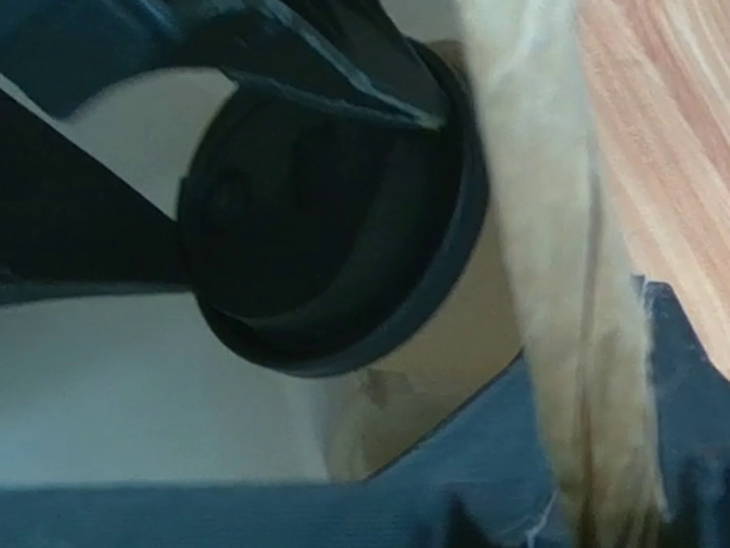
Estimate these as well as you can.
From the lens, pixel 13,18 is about 5.1 in away.
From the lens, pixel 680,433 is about 3.4 in away.
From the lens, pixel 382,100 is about 8.4 in away.
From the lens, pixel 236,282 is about 10.0 in away.
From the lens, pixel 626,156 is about 18.2 in away.
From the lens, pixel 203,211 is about 10.5 in away.
